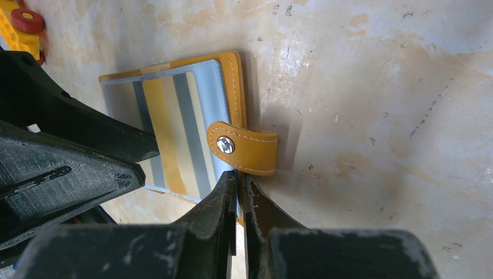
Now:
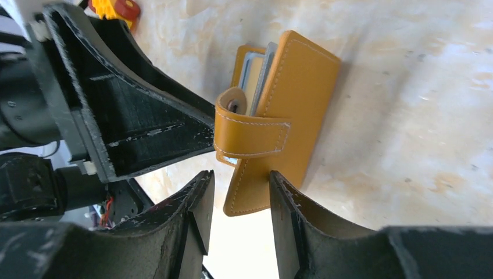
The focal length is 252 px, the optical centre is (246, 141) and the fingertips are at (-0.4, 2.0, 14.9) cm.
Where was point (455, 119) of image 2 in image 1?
[341, 83]
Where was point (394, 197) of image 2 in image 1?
[302, 189]
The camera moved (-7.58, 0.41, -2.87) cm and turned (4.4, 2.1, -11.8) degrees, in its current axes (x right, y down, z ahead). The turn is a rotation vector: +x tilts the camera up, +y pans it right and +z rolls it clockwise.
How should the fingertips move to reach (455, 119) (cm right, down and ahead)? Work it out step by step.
Match in image 1: (341, 83)
Lens distortion: small
With the camera's turn undone = (341, 83) rotated by (-4.4, -2.1, 11.8) degrees = (337, 123)
Parallax in x = 337 − 455 = -118 px
Pixels from centre = 337 − 246 = 91 px
Depth = (focal length × move right − pixels from centre × move ahead) ÷ parallax = (252 × (-7.58) − 91 × (-2.87)) ÷ (-118) = (-1910.16 − (-261.17)) ÷ (-118) = -1648.99 ÷ (-118) = 14.0 cm
Right of the camera ≈ 11.8 cm
Down from the camera ≈ -1.2 cm
From the fingertips = (right, down, depth) − fingertips = (11.8, -1.2, 14.0) − (-0.4, 2.0, 14.9) = (12.2, -3.2, -0.9) cm
Would closing now pinch that exact spot? no
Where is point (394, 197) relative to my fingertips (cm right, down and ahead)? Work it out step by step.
Match in image 1: (302, 189)
Lens distortion: small
With the camera's turn undone = (302, 189) rotated by (-4.4, -2.1, 11.8) degrees = (280, 219)
Parallax in x = 280 − 394 = -114 px
Pixels from centre = 280 − 246 = 34 px
Depth = (focal length × move right − pixels from centre × move ahead) ÷ parallax = (252 × (-7.58) − 34 × (-2.87)) ÷ (-114) = (-1910.16 − (-97.58)) ÷ (-114) = -1812.58 ÷ (-114) = 15.9 cm
Right of the camera = (x − centre x) × depth ÷ focal length = (394 − 246) × 15.9 ÷ 252 = 9.3 cm
Down from the camera = (y − centre y) × depth ÷ focal length = (197 − 141) × 15.9 ÷ 252 = 3.5 cm
From the fingertips = (right, down, depth) − fingertips = (9.3, 3.5, 15.9) − (-0.4, 2.0, 14.9) = (9.7, 1.5, 1.0) cm
Would closing now pinch that exact spot? no
